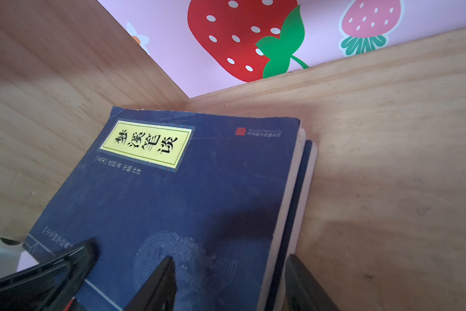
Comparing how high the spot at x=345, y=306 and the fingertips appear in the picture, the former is lower.
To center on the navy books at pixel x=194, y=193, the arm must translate left.
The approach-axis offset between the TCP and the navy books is 4.1 cm.
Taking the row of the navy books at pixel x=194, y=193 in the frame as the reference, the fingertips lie below it.
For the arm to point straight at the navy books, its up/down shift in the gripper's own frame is 0.8 cm up.
